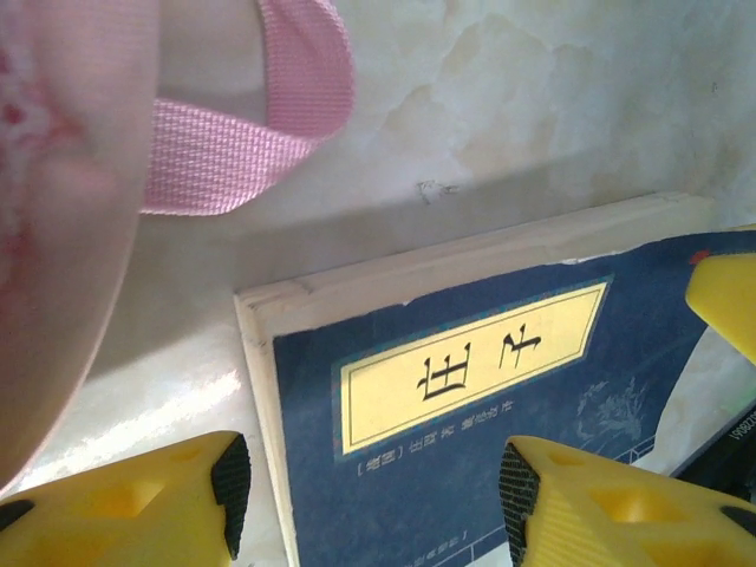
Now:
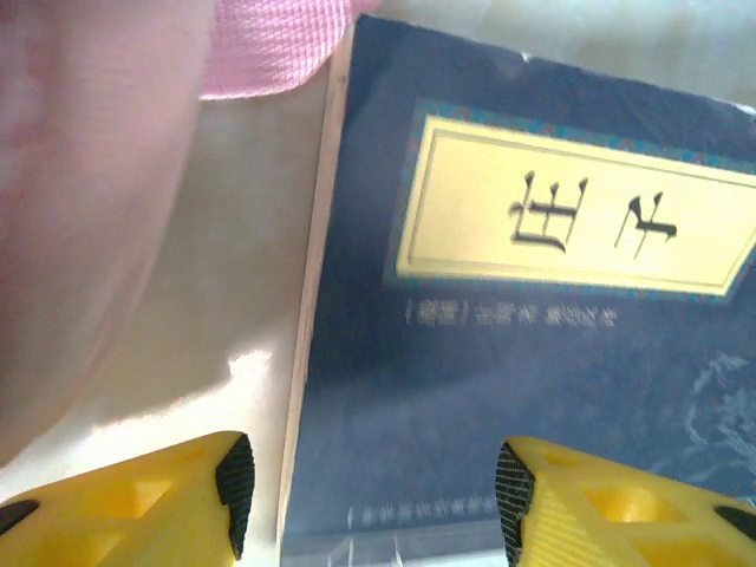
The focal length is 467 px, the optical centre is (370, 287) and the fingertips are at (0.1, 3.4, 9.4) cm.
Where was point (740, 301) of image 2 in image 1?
[592, 353]
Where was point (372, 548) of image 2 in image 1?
out of view
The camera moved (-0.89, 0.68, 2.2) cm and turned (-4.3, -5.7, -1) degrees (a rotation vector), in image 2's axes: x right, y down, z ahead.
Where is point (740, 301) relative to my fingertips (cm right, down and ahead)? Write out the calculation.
Match in image 1: (592, 353)
Lens distortion: small
Without the rotation = (592, 353) rotated by (4.3, 5.7, 1) degrees = (649, 325)
Parallax in x = 649 - 740 = -91 px
Pixels from centre = 649 - 370 = 279 px
Depth = (focal length · move right - pixels from centre · move ahead) / parallax = (467 · (-0.89) - 279 · 2.2) / (-91) = (-415.63 - 613.8) / (-91) = -1029.43 / (-91) = 11.3 cm
Right of the camera ≈ 9.1 cm
Down from the camera ≈ 0.4 cm
Offset = (right, down, depth) - fingertips = (9.1, 0.4, 11.3) - (0.1, 3.4, 9.4) = (9.0, -3.0, 1.9) cm
Between the fingers? no
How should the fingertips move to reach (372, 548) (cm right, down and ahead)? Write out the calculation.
Match in image 1: out of view, so can't triangulate
Depth by eye ≈ 12.6 cm
Right of the camera = (x - centre x) · depth / focal length = (372 - 370) · 12.6 / 467 = 0.1 cm
Down from the camera = (y - centre y) · depth / focal length = (548 - 287) · 12.6 / 467 = 7.0 cm
Offset = (right, down, depth) - fingertips = (0.1, 7.0, 12.6) - (0.1, 3.4, 9.4) = (0.0, 3.6, 3.2) cm
Between the fingers? no
